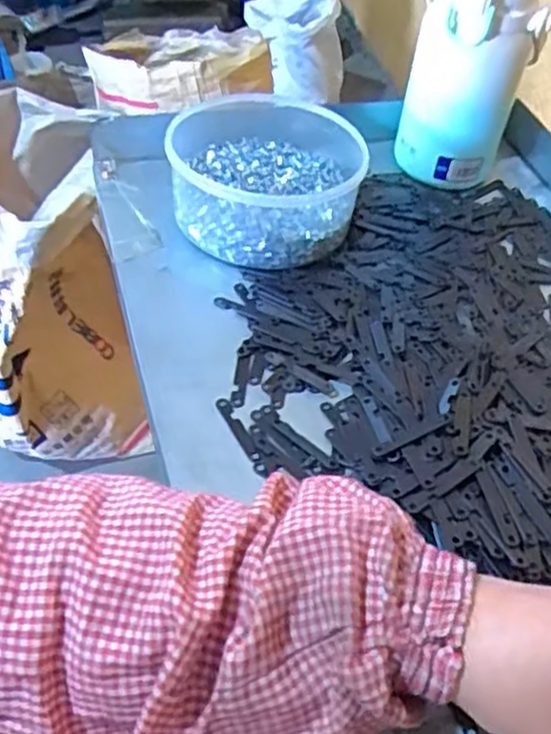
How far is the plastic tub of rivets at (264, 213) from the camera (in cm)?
58.4
